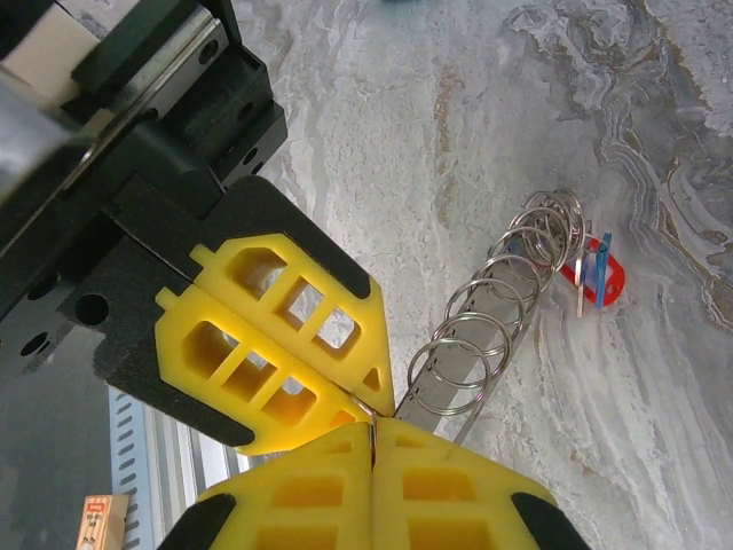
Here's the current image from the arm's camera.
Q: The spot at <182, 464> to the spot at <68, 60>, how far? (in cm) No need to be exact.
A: 29 centimeters
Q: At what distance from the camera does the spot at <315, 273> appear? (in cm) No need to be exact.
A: 10 centimeters
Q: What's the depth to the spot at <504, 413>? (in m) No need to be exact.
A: 0.22 meters
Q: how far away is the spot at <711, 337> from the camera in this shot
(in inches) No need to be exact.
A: 8 inches
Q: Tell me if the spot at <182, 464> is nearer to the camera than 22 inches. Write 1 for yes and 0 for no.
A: 1
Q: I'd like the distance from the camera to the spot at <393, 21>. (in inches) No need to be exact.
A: 14 inches
